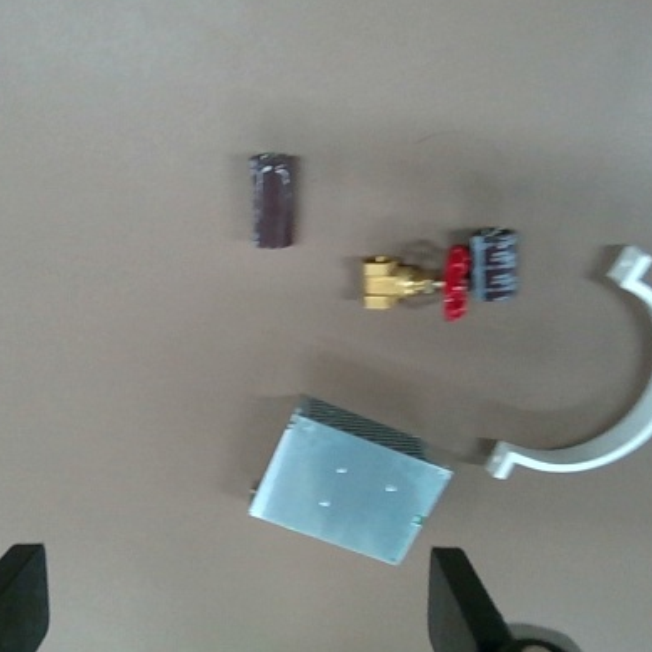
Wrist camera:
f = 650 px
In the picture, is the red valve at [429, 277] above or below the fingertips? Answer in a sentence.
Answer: The red valve at [429, 277] appears above the fingertips in the picture.
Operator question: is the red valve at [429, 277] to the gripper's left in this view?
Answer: No
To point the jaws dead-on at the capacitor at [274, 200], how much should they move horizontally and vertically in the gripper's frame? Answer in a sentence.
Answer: You'd go 0.7 cm right and 13.0 cm up.
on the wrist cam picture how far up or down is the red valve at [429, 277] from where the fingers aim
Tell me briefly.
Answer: 7.8 cm up in the tool frame.
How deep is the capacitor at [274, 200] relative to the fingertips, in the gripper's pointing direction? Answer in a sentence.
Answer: I'd say 28.8 cm.
